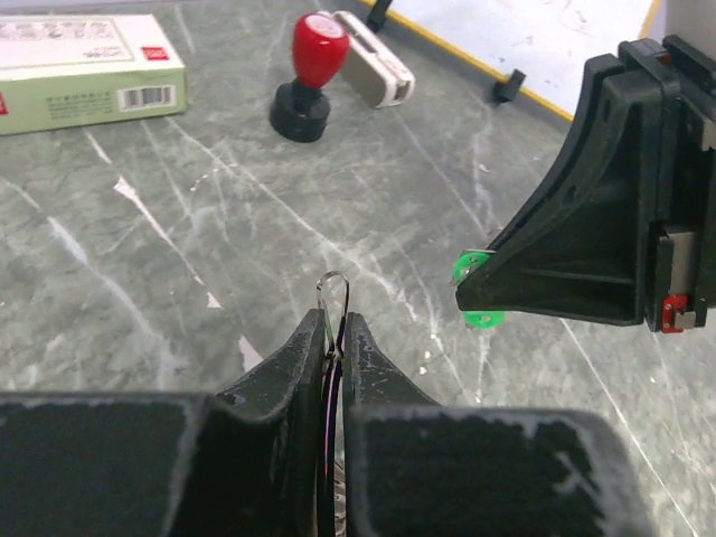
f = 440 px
Estimate how far from the lens the surface at (116,367) is. [cm] Use a full sentence.
=> The camera is separated from the surface at (116,367) by 18.8 cm.
Would the surface at (544,448) be more than 2.4 cm from the camera in this shot?
=> yes
The surface at (489,118) or the surface at (21,50), farther from camera? Use a full sentence.
=> Of the two, the surface at (489,118) and the surface at (21,50), the farther is the surface at (489,118).
